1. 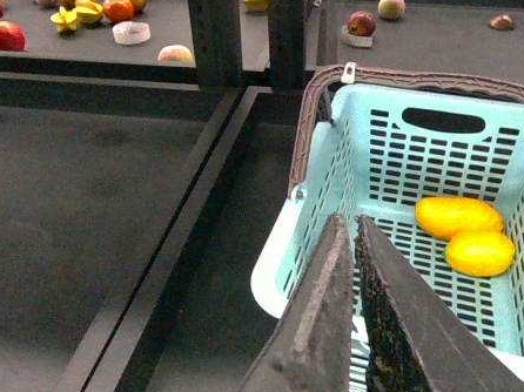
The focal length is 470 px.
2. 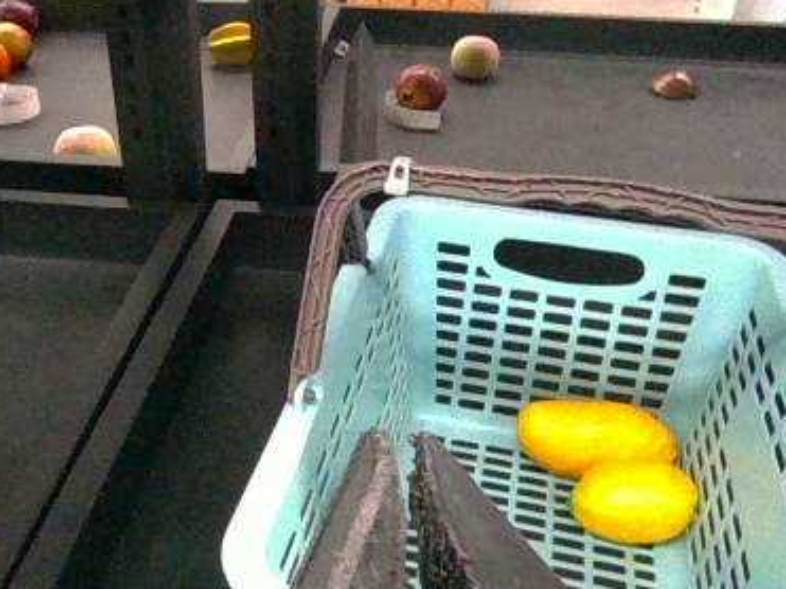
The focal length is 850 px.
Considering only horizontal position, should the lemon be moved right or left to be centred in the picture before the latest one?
left

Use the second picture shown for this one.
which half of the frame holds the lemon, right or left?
right

